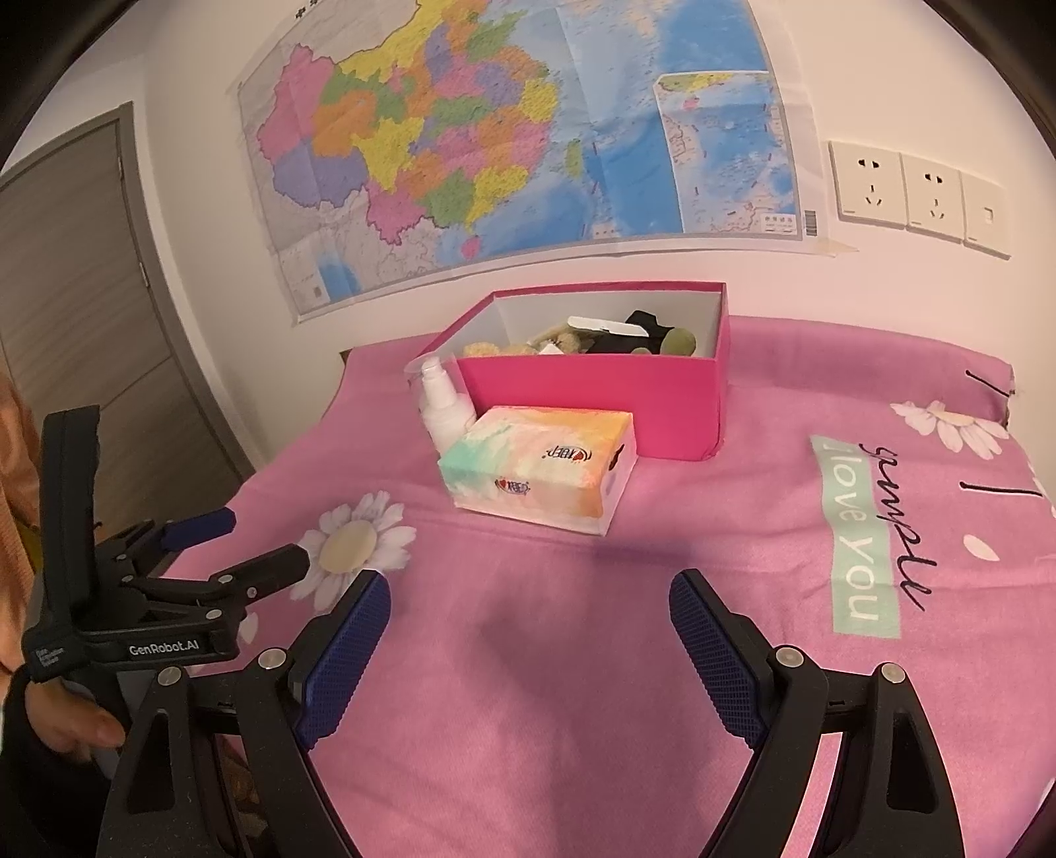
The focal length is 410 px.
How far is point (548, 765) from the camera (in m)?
0.158
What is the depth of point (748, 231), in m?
0.333
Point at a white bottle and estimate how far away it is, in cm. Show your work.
Location: (443, 410)
Opposite edges: (420, 412), (465, 391)
Size in pixels = sqrt((465 - 420)^2 + (412 - 391)^2) = 50 px
Real size ≈ 4.1 cm
Depth = focal length * real size / size in pixels = 410 * 4.1 / 50 = 33.6 cm
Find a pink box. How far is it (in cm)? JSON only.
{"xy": [594, 403], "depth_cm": 31.3}
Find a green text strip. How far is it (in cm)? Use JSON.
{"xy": [858, 528], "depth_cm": 20.2}
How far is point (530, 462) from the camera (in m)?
0.270
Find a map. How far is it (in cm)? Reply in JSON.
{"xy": [515, 132], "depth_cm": 35.9}
